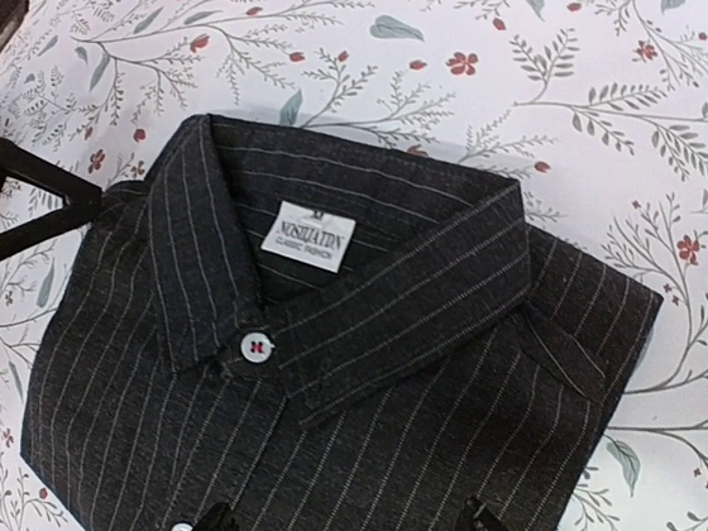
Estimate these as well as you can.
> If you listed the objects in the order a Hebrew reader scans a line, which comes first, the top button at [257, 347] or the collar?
the collar
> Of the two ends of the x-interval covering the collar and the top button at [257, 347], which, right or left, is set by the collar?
right
